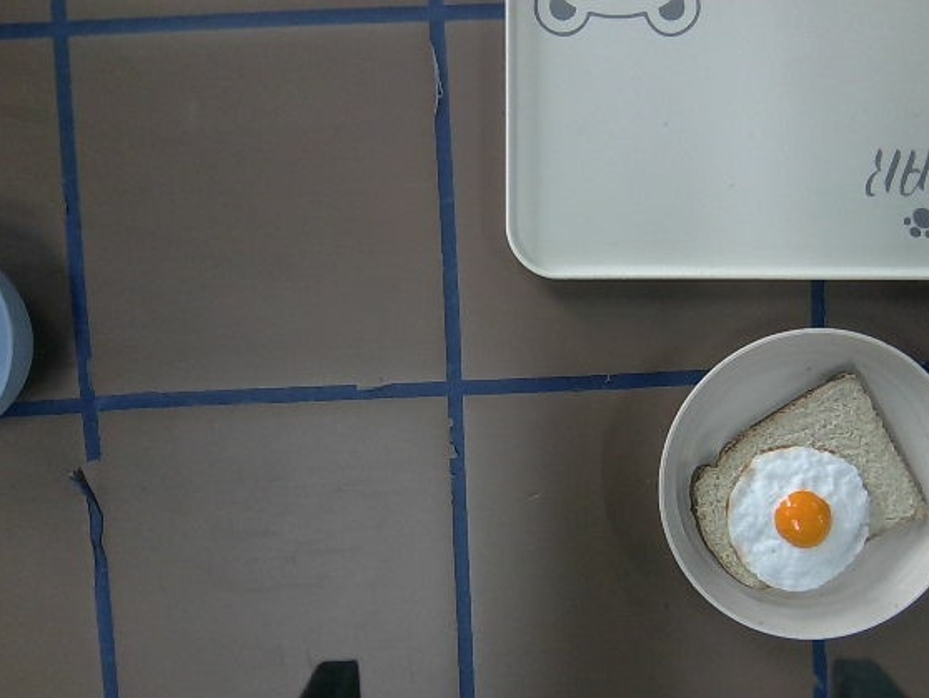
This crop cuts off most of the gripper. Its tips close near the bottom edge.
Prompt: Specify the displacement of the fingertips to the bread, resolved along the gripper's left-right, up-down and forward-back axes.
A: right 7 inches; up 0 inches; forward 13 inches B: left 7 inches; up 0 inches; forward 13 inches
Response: A

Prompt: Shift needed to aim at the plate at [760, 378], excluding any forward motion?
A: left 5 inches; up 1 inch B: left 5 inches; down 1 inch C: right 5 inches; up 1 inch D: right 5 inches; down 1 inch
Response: C

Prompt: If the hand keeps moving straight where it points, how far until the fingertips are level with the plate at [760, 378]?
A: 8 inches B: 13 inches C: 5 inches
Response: B

